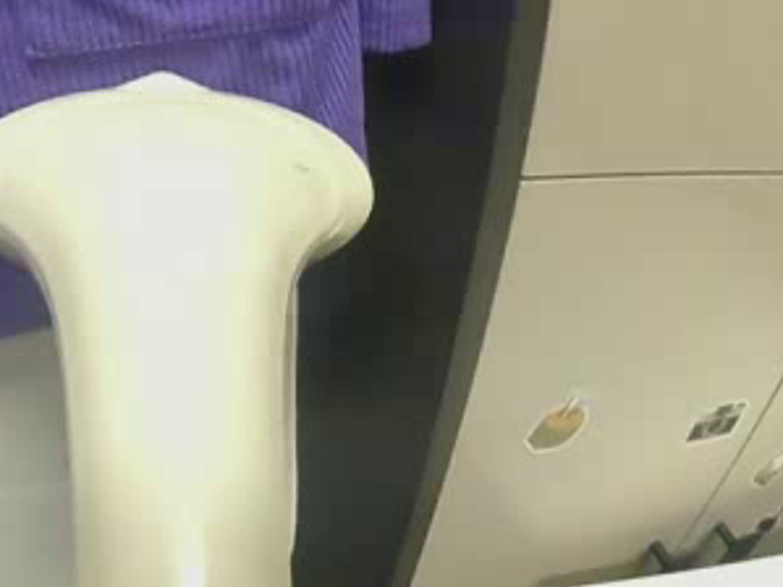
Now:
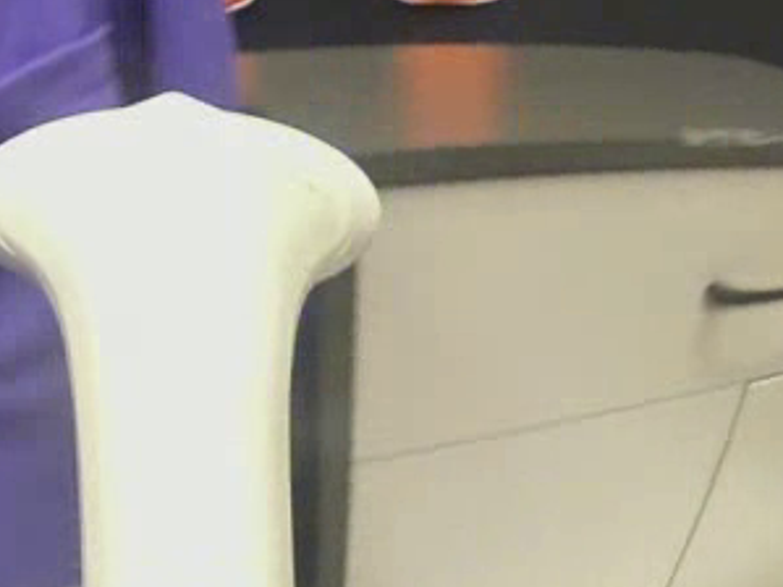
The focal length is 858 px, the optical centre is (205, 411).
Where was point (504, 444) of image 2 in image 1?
[662, 193]
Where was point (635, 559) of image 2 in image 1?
[748, 361]
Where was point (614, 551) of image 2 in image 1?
[732, 348]
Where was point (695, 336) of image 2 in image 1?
out of view
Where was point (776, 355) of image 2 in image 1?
out of view
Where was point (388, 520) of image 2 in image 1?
[537, 269]
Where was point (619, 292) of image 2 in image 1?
out of view
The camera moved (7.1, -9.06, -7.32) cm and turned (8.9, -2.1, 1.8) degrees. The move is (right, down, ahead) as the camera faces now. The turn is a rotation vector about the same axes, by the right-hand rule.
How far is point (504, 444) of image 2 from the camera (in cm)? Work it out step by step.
In image 1: (662, 193)
Lens distortion: too large to triangulate
Depth by eye ≈ 43.9 cm
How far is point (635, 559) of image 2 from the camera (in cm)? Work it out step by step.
In image 1: (748, 361)
Lens distortion: too large to triangulate
Depth by eye ≈ 54.5 cm
